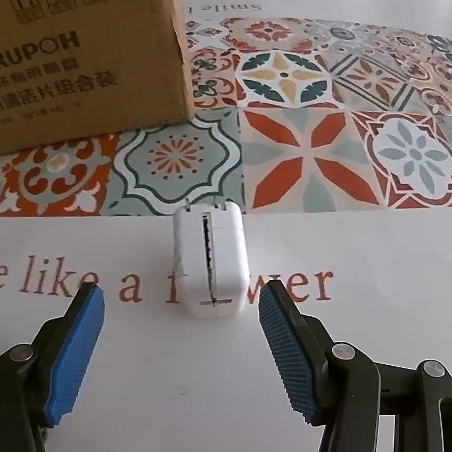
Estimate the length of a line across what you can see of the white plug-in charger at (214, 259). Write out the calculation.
True size ≈ 2.9 cm
Edge pixels: (174, 264), (246, 256)
Size in the image = sqrt((246 - 174)^2 + (264 - 256)^2) = 72 px
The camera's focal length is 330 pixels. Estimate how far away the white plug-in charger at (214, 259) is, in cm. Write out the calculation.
Distance = focal length * true size / size in the image = 330 * 2.9 / 72 = 13.3 cm
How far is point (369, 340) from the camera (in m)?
0.136
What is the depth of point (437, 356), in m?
0.120
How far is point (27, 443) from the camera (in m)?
0.047
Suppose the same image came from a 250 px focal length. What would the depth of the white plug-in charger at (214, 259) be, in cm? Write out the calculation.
Distance = focal length * true size / size in the image = 250 * 2.9 / 72 = 10.1 cm
